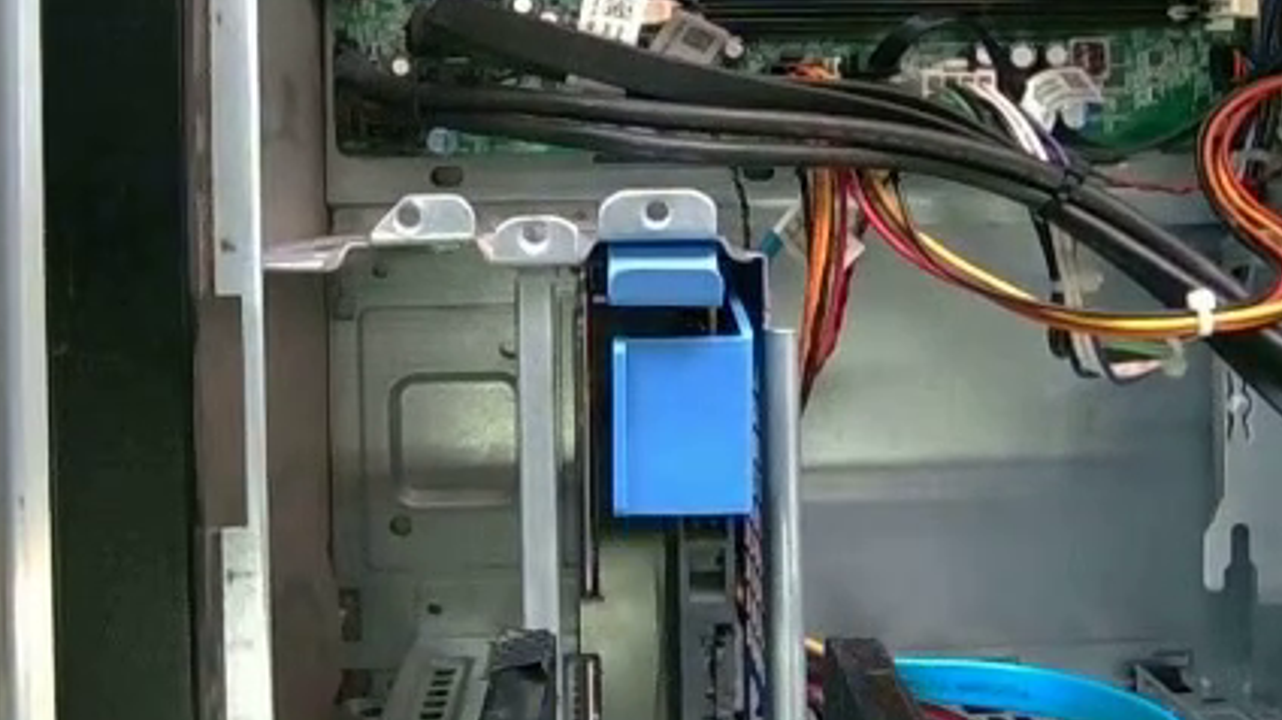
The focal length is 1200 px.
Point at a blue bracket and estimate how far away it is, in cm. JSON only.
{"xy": [684, 388], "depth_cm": 17.5}
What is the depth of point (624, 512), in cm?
17.5
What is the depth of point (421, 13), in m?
0.285
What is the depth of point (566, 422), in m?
0.185
